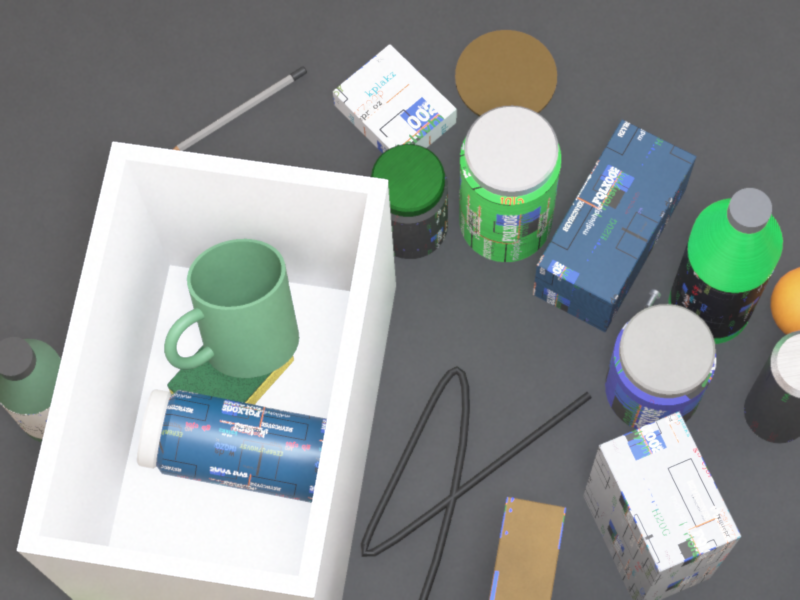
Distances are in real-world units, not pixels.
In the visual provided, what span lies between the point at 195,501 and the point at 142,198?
24.8 centimetres

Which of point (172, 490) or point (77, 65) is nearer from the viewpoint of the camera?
point (172, 490)

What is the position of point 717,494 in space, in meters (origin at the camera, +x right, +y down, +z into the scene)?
(0.222, 0.136, 1.243)

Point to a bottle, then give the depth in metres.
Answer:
(28,382), 1.319 metres

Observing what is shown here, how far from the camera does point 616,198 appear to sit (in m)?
1.412

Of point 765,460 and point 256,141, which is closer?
point 765,460

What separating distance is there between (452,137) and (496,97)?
52mm

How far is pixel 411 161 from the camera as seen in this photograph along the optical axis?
1.391 m

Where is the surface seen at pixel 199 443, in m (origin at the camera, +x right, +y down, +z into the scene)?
(-0.150, 0.107, 1.330)

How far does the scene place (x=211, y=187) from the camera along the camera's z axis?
129.7cm

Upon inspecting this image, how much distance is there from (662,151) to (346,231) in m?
0.274

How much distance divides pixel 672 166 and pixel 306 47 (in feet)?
1.124

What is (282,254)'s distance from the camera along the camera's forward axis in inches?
55.40

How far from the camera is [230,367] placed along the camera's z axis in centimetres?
137.1

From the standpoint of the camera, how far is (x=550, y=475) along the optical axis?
1412 millimetres

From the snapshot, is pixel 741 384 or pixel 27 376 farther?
pixel 741 384

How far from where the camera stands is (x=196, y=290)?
1.367 meters

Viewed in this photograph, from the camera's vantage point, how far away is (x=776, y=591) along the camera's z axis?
1377mm
